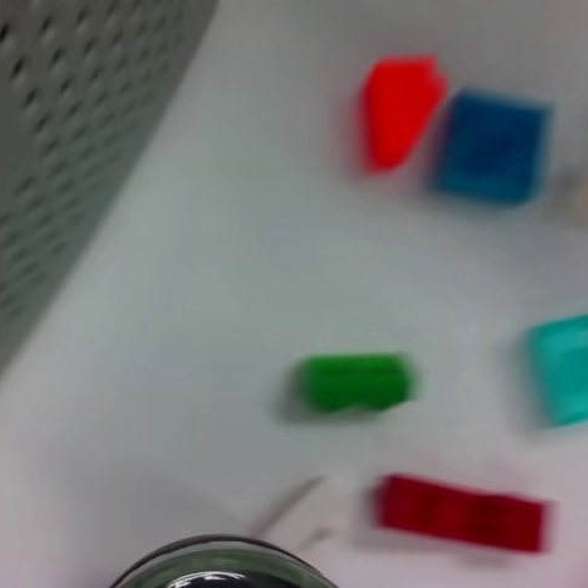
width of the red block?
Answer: 27 mm
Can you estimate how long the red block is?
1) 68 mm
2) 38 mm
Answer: 2) 38 mm
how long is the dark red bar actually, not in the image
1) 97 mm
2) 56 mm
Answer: 2) 56 mm
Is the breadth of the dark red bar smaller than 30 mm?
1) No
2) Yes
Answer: 2) Yes
